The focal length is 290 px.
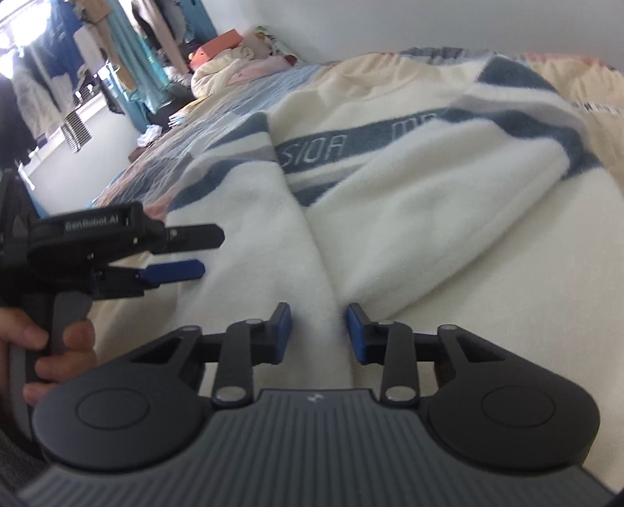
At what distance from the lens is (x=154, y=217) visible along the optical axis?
41.2cm

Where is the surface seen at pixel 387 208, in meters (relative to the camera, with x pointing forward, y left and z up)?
(0.225, -0.057, 0.025)

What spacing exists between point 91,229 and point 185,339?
0.10m

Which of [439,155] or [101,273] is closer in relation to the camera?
[101,273]

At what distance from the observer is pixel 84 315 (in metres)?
0.15

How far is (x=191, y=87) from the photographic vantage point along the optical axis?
171.2 cm

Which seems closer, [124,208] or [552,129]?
[124,208]

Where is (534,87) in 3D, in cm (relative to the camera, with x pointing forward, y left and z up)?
(22.4, -24.9, 17.3)

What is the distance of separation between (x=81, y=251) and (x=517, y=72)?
1.542 ft

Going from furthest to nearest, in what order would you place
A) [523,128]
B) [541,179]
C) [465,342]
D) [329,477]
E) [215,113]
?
[215,113] → [523,128] → [541,179] → [465,342] → [329,477]

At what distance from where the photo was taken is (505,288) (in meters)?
0.16

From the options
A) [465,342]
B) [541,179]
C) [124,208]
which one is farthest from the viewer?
[541,179]

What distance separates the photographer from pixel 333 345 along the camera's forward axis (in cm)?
13.7

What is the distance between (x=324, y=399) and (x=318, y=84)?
0.70 meters

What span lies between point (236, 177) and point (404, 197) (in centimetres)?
18.0

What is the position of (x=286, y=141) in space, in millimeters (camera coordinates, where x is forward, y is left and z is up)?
(414, 44, 147)

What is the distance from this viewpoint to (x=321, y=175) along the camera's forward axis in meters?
0.31

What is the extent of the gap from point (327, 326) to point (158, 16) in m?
1.88

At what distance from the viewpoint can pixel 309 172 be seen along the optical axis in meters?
0.33

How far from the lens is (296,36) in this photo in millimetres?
1624

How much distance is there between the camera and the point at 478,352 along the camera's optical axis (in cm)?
7.3

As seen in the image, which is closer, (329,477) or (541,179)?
(329,477)

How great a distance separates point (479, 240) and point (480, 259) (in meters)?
0.01
